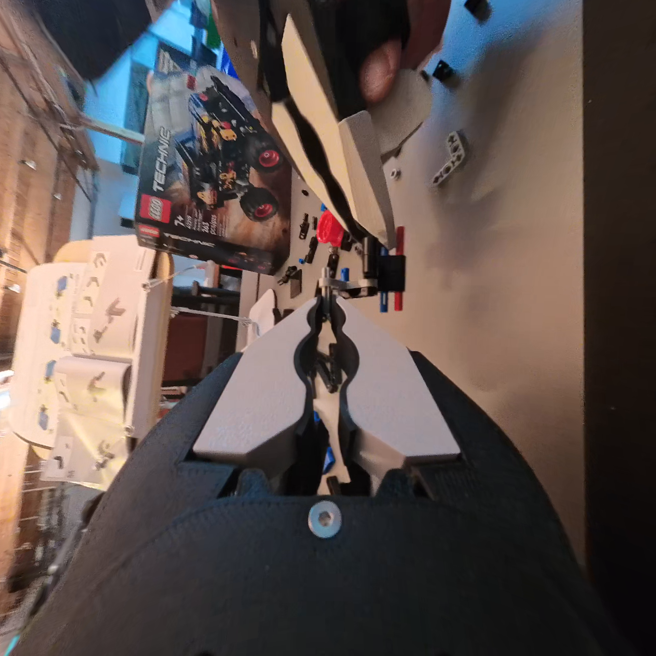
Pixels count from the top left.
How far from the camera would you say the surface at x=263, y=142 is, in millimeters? 412
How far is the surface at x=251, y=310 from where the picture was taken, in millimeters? 557
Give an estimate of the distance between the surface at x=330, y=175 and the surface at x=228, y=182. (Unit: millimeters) 285
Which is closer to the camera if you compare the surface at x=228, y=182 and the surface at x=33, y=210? surface at x=228, y=182
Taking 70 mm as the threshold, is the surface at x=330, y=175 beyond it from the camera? yes
